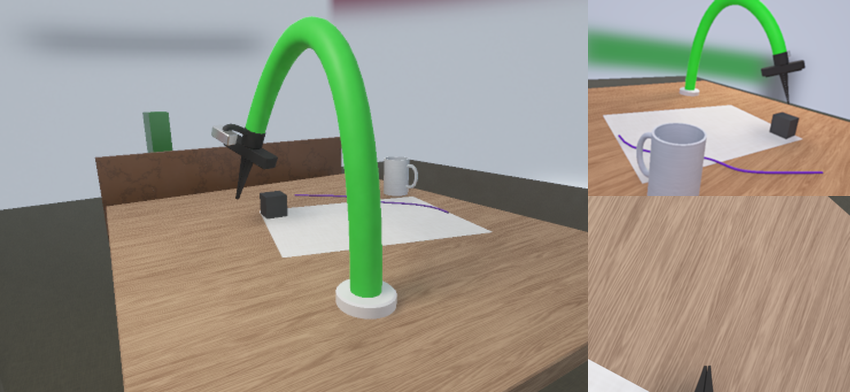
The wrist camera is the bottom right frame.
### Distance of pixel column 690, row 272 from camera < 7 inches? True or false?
false

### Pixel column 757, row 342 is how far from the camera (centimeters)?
26.1 centimeters

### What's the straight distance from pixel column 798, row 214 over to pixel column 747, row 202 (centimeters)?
8.7 centimeters

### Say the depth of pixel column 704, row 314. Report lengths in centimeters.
23.1 centimeters

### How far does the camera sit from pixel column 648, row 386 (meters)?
0.210 meters

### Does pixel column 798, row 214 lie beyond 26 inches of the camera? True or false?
false

